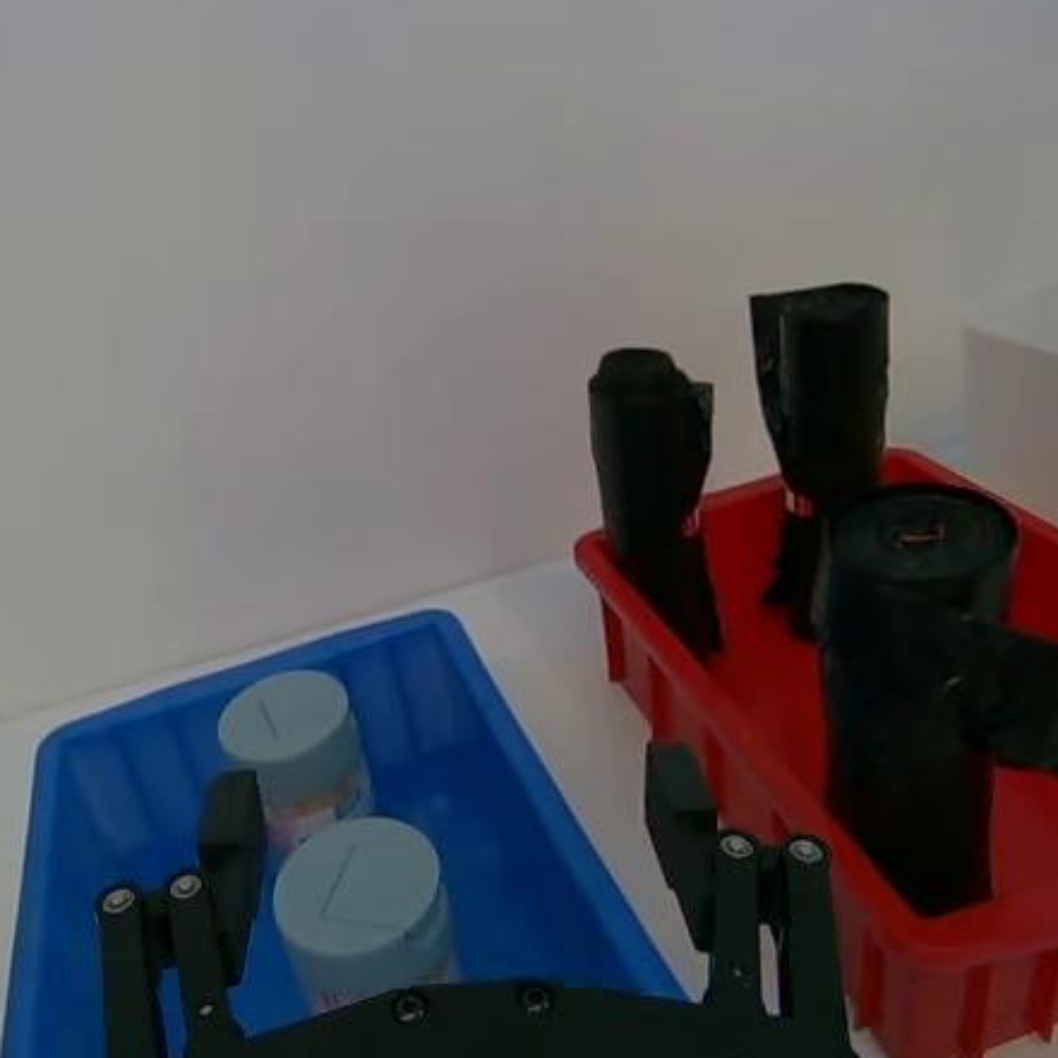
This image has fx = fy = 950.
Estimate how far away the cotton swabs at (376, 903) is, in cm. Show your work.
True span ≈ 4.7 cm
Endpoints: (280, 929), (445, 885)
Apparent span = √((445 - 280)² + (929 - 885)²) = 171 px
Depth = focal length · true span / apparent span = 950 · 4.7 / 171 = 26.1 cm
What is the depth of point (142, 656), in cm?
51.4
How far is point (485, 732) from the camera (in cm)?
35.3
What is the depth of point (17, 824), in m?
0.436
